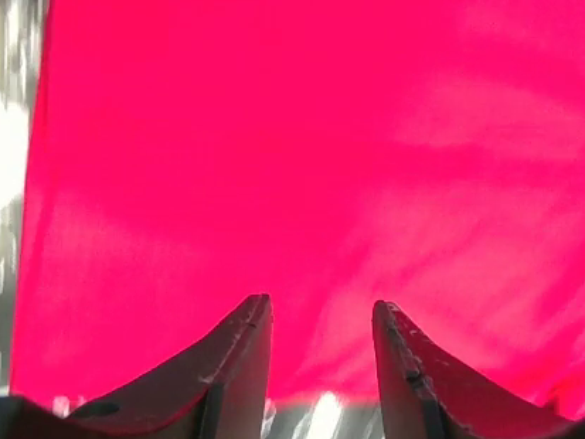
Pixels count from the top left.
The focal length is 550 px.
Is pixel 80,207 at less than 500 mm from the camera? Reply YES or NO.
YES
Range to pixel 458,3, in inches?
10.6 in
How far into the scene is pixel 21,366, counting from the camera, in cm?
28.7 cm
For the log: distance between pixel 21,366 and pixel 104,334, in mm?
43 mm
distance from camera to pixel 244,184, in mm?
279 mm
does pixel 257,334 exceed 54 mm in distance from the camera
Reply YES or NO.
YES
